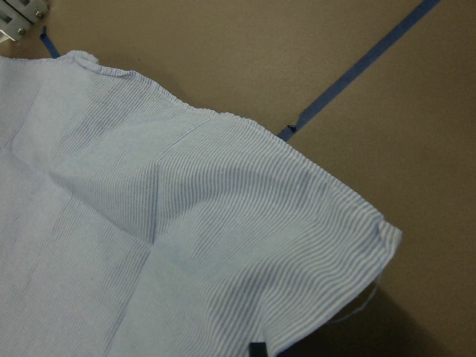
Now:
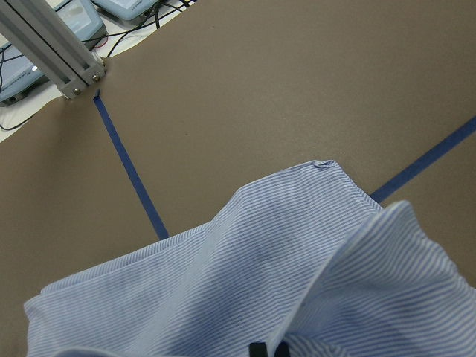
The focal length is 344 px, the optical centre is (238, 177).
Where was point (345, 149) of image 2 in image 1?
[299, 51]
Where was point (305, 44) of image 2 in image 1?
out of view
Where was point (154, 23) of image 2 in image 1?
out of view
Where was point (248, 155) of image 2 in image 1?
[202, 71]
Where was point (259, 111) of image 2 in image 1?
[211, 24]
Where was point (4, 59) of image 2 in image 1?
out of view
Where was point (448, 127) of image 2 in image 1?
[400, 14]
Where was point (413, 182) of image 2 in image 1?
[366, 74]
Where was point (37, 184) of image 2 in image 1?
out of view
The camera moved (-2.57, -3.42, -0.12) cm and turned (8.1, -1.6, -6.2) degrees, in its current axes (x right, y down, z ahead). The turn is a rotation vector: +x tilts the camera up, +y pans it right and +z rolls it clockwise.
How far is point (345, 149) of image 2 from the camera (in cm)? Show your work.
In image 1: (299, 51)
Lens distortion: small
Corrected for the turn = (299, 51) rotated by (-8.1, 1.6, 6.2) degrees = (317, 111)
Parallax in y = 111 − 149 = -38 px
Pixels from centre = 111 − 177 = -66 px
Depth = (focal length × move down − pixels from centre × move ahead) ÷ parallax = (344 × (-3.42) − (-66) × (-0.12)) ÷ (-38) = (-1176.48 − 7.92) ÷ (-38) = -1184.4 ÷ (-38) = 31.2 cm
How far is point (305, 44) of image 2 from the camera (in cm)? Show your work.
In image 1: out of view, so can't triangulate
Depth ≈ 38.8 cm
